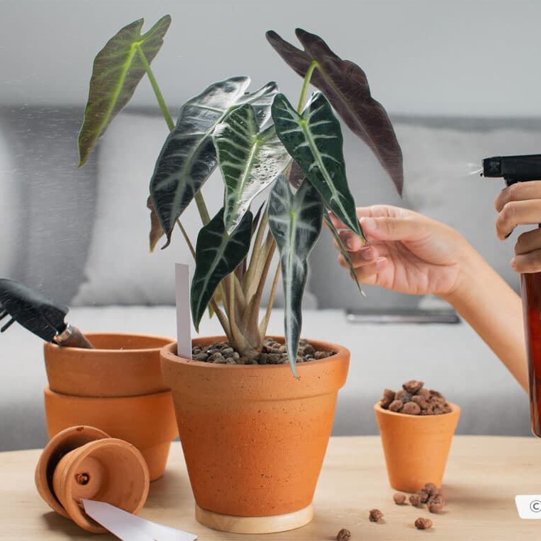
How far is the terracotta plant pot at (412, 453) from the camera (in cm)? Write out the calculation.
Edges: (413, 415), (413, 493)
Physical span ≈ 7.5 cm
Span in the image = 493 - 415 = 78 px
Focal length ≈ 720 px
Distance = focal length * physical span / span in the image = 720 * 7.5 / 78 = 69.2 cm
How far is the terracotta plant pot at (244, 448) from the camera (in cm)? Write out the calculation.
Edges: (255, 364), (255, 534)
Physical span ≈ 14.1 cm
Span in the image = 534 - 364 = 170 px
Distance = focal length * physical span / span in the image = 720 * 14.1 / 170 = 59.7 cm
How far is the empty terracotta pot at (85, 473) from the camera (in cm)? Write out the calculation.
Edges: (34, 479), (150, 479)
Physical span ≈ 9.9 cm
Span in the image = 150 - 34 = 116 px
Distance = focal length * physical span / span in the image = 720 * 9.9 / 116 = 61.4 cm
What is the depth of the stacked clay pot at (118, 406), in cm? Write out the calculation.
Edges: (152, 335), (152, 480)
Physical span ≈ 14.2 cm
Span in the image = 480 - 335 = 145 px
Distance = focal length * physical span / span in the image = 720 * 14.2 / 145 = 70.5 cm
